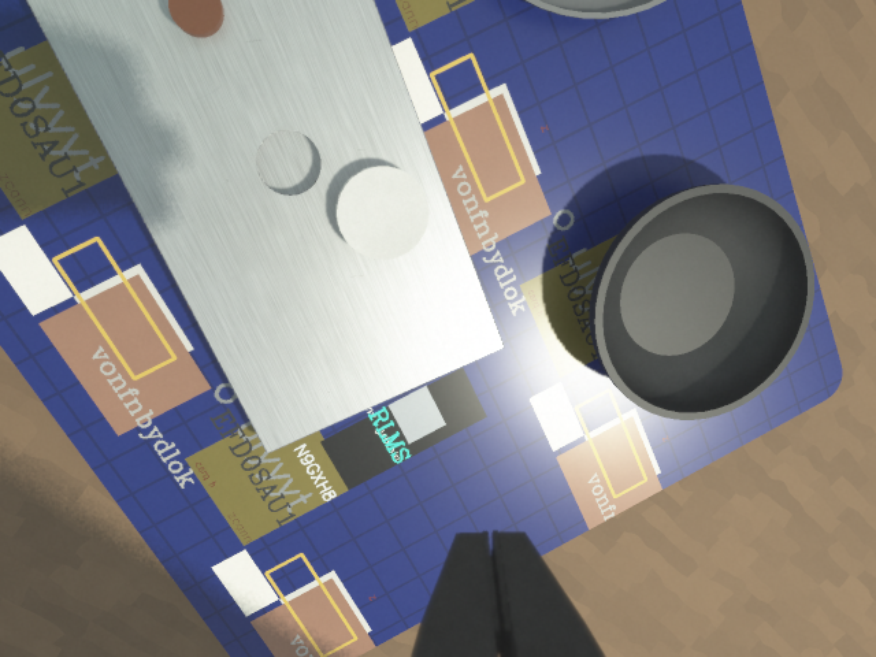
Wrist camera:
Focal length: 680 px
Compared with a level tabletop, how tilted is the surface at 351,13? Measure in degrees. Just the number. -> 0
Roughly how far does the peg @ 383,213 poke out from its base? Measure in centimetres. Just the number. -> 0.7
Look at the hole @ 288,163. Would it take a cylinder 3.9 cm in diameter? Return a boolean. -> False
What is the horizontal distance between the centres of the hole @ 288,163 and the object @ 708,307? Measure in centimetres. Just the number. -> 18.1
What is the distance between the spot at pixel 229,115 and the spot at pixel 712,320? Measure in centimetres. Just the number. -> 22.8
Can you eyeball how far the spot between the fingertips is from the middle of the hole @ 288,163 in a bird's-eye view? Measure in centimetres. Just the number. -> 7.8
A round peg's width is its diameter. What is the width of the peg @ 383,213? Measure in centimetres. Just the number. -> 3.5
